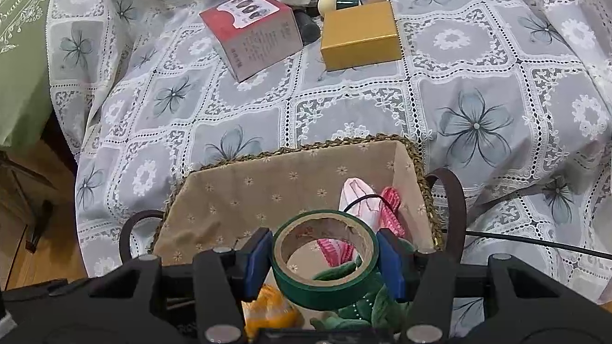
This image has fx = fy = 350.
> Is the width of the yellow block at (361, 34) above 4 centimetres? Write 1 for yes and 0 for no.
1
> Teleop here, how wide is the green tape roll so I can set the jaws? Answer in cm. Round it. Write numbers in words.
Four centimetres
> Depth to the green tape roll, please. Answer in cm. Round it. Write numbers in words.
Sixteen centimetres
